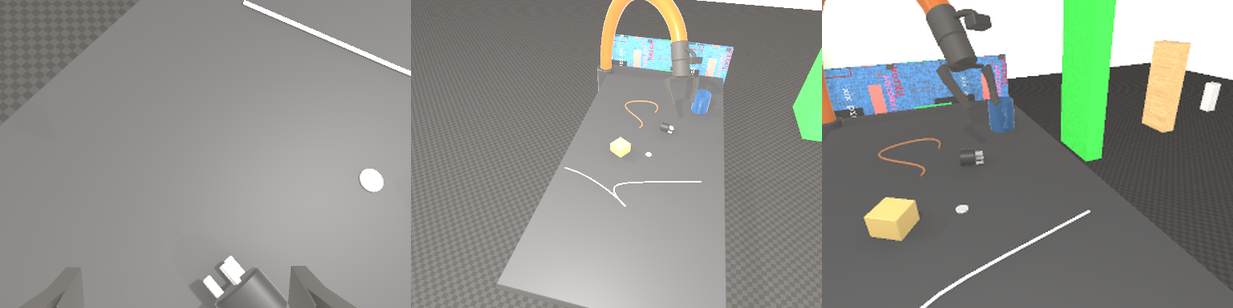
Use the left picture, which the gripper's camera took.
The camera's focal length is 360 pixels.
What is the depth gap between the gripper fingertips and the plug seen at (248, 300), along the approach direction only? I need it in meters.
0.071 m
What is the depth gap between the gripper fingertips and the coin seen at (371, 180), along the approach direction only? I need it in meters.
0.174 m
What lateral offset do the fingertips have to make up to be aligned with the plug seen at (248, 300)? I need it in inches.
right: 1.6 in
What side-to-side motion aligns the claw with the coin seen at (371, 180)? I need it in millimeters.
right: 165 mm
